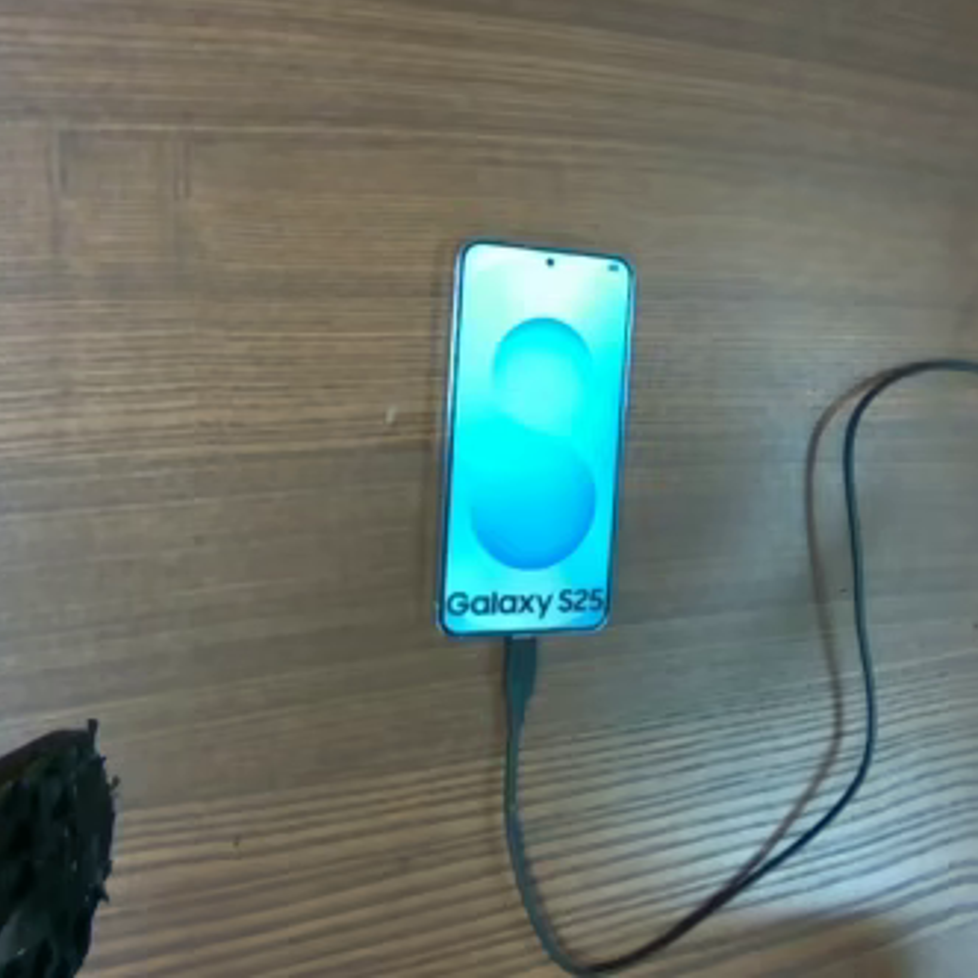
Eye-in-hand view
Depth-wise, along the approach, the phone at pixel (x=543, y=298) lies in front of the fingers by 27.3 cm.
To center on the phone, the arm must translate left.
